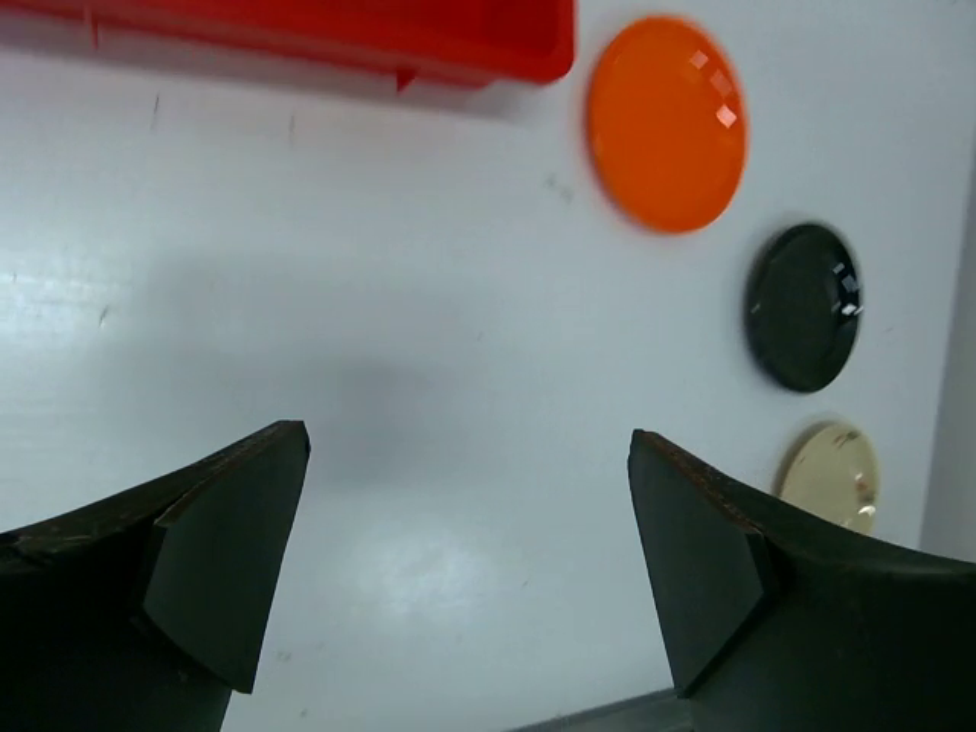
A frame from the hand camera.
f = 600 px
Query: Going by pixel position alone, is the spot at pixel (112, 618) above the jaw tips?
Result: no
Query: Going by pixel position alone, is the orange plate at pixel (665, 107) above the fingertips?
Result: yes
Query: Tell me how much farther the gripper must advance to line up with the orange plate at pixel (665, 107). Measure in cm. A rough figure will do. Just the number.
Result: 34
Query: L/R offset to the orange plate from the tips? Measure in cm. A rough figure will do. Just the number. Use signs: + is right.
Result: 13
